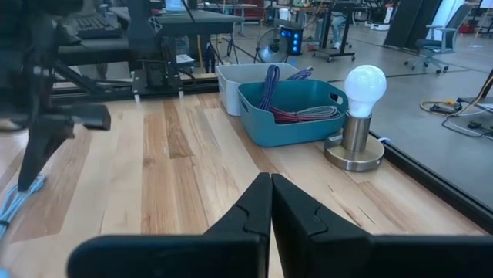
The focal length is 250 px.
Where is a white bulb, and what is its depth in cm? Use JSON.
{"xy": [365, 84], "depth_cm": 35.4}
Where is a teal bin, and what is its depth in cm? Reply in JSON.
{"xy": [300, 95], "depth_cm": 55.7}
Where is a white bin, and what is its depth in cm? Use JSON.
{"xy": [235, 74], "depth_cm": 63.6}
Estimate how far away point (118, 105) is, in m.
0.592
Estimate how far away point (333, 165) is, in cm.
41.2
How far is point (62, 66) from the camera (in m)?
0.547
